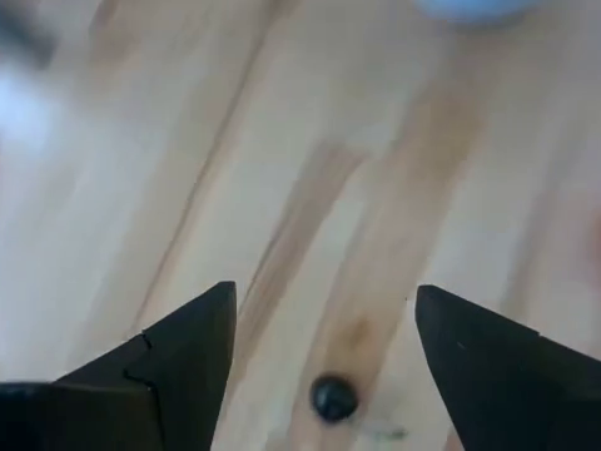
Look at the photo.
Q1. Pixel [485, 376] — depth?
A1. 7.6 centimeters

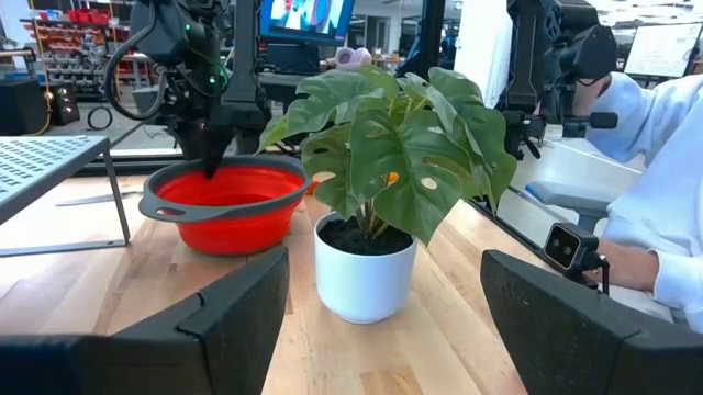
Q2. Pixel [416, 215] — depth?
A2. 25.3 centimeters

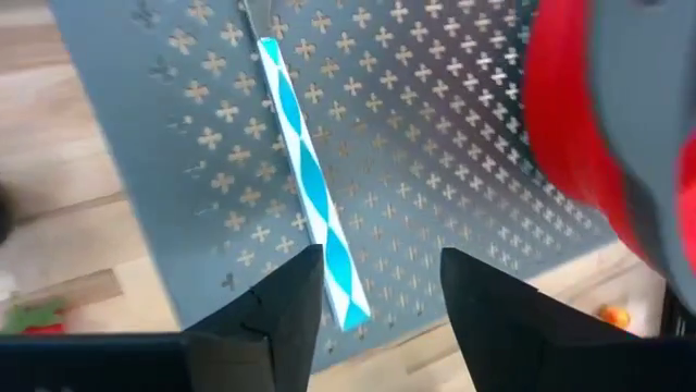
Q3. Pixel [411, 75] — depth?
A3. 14.9 centimeters

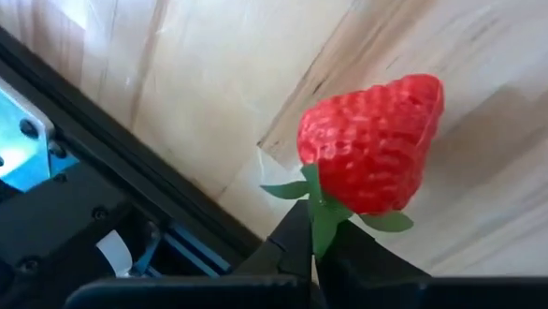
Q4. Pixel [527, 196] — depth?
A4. 8.7 centimeters

